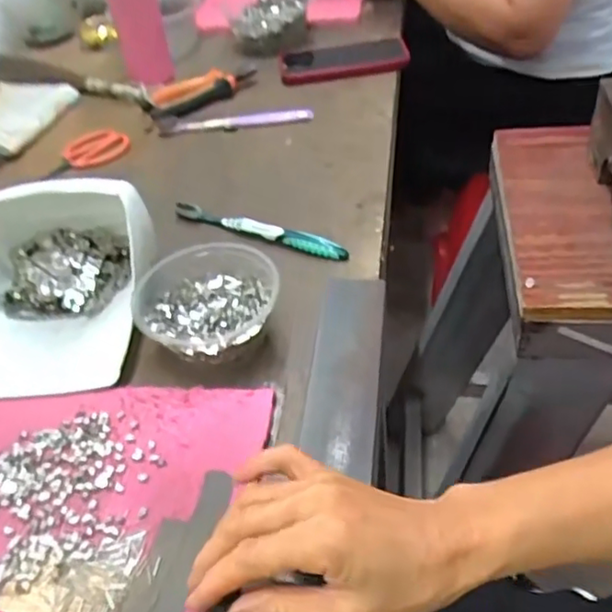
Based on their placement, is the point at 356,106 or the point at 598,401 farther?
the point at 356,106

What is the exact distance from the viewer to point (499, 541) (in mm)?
304

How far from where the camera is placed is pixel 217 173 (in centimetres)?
69.1

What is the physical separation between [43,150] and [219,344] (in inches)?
17.39

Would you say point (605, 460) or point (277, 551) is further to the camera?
point (605, 460)

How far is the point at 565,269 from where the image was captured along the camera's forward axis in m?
0.556

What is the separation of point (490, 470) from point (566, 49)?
27.88 inches

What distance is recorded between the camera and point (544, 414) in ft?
1.988

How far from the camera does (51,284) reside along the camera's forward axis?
0.521m

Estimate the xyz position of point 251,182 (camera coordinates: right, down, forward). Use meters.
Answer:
(-0.059, -0.133, 0.674)

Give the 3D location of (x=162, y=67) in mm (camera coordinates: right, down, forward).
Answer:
(-197, -326, 856)

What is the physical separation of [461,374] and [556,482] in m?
0.743

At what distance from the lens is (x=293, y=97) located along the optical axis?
2.574 feet

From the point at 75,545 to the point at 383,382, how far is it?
0.930 meters

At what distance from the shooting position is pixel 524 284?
54.8 centimetres

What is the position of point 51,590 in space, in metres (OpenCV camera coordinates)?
(-0.142, 0.159, 0.349)

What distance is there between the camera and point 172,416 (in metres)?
0.427

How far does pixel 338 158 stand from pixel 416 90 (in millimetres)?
693

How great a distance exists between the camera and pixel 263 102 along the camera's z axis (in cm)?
80.2

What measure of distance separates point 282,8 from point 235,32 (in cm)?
7.4

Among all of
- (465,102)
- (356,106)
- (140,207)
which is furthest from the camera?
(465,102)

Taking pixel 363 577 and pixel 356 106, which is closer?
pixel 363 577

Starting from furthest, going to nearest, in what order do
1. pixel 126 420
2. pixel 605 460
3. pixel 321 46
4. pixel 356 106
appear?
pixel 321 46 > pixel 356 106 > pixel 126 420 > pixel 605 460
